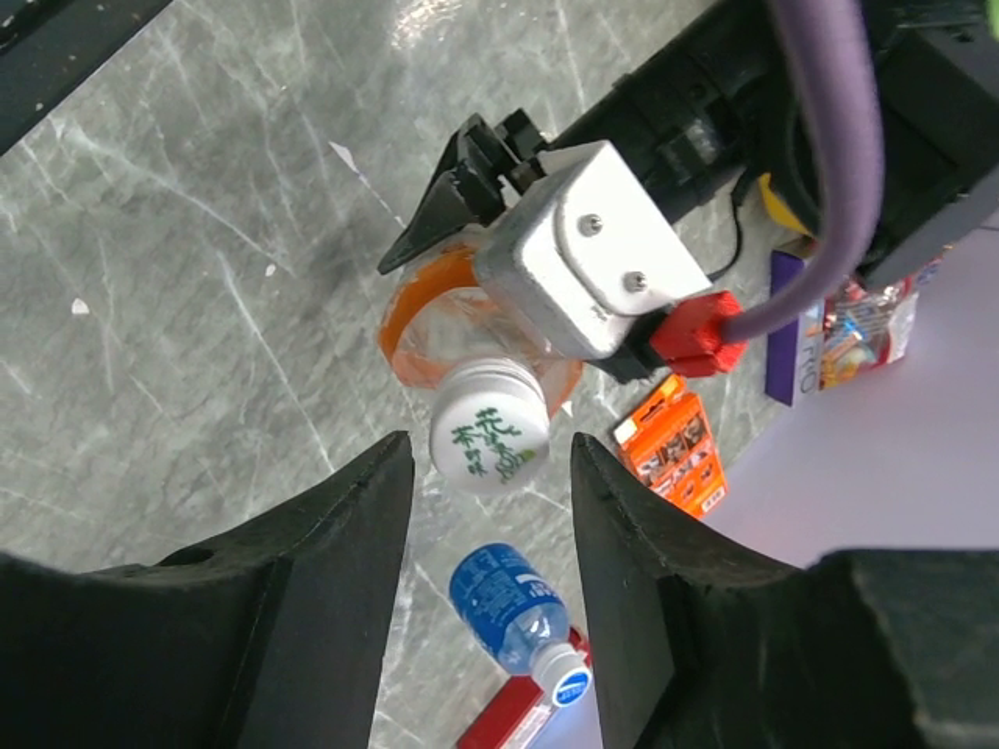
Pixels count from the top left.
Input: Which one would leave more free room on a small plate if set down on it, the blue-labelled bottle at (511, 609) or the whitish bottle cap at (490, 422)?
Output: The whitish bottle cap
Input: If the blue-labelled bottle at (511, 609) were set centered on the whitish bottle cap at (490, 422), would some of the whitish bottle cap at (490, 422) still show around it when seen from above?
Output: No
